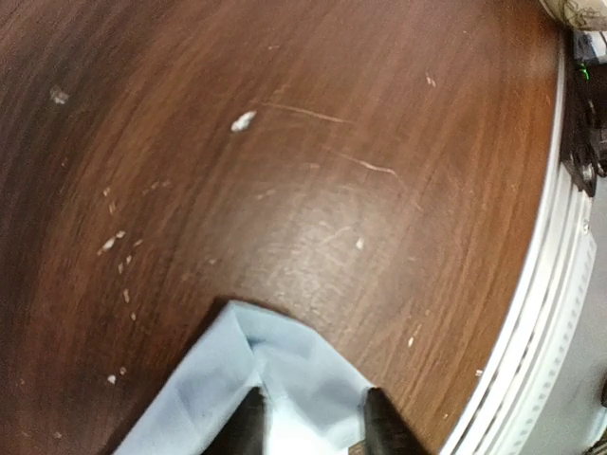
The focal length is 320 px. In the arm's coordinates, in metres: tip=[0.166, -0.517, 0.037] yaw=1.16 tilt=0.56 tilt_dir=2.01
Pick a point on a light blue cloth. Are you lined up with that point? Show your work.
Light blue cloth: pixel (255, 379)
Spot straight below the gripper: (293, 376)
Error right in the picture ≈ -0.014 m
Error up in the picture ≈ 0.000 m
Picture right, in the arm's axes = (cos(yaw), sin(yaw)) = (cos(1.16), sin(1.16)) = (0.399, 0.917)
Picture up, in the arm's axes = (-sin(yaw), cos(yaw)) = (-0.917, 0.399)
Move = error right × picture right + error up × picture up = -0.014 × (0.399, 0.917) + 0.000 × (-0.917, 0.399) = (-0.006, -0.013) m
New position = tip + move = (0.166, -0.517) + (-0.006, -0.013) = (0.160, -0.530) m
Length of the move = √((-0.006)² + (-0.013)²) = 0.014 m
Lined up (within 0.02 m)? 0.014 < 0.02, so yes
